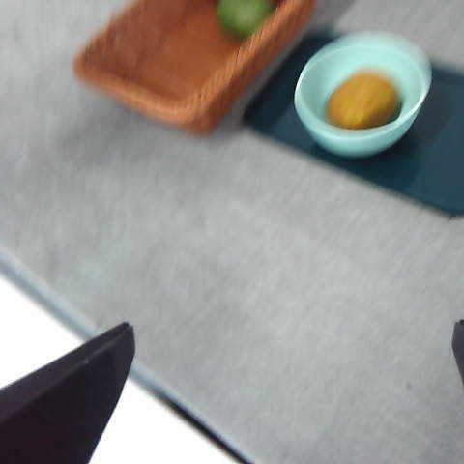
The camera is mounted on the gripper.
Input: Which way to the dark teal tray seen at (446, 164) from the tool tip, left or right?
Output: Right
